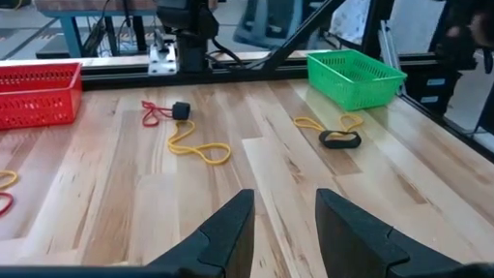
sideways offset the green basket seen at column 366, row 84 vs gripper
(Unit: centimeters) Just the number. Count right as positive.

15.5

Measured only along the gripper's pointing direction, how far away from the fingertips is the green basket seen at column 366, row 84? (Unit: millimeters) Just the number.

398

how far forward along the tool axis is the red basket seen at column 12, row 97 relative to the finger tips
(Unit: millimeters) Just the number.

302

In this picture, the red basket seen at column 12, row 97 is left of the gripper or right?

left

